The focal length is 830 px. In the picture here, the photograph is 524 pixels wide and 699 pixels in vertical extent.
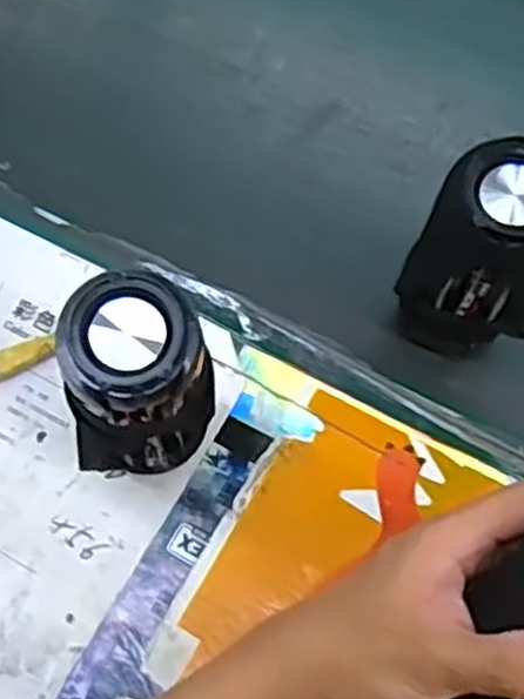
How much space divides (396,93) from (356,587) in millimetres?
408

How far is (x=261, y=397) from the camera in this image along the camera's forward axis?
19.75 inches

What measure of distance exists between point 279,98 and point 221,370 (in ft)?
0.757

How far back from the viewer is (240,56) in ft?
2.090

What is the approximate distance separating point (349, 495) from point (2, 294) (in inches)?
9.97

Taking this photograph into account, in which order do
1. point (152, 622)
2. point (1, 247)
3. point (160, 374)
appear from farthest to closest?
1. point (1, 247)
2. point (152, 622)
3. point (160, 374)

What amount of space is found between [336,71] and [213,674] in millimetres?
456

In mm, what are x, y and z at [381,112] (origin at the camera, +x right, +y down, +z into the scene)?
(86, -175, 631)

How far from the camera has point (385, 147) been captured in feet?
2.036

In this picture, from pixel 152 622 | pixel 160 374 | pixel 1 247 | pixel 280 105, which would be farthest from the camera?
pixel 280 105

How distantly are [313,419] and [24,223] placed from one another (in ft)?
0.761

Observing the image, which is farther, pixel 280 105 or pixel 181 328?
pixel 280 105

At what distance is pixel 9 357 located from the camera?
0.494 metres

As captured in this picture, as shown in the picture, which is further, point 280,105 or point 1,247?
point 280,105

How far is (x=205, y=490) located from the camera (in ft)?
1.557

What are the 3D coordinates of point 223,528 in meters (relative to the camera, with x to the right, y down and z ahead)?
(-0.022, 0.101, 0.463)

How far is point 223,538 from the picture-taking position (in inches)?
18.14

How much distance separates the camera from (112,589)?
17.59 inches

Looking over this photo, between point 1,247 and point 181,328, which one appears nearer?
point 181,328

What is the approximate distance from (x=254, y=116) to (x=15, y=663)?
1.326 ft

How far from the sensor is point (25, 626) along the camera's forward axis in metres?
0.433

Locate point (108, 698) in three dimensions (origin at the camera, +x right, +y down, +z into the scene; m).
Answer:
(-0.081, 0.184, 0.423)

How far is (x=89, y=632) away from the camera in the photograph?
0.435 metres
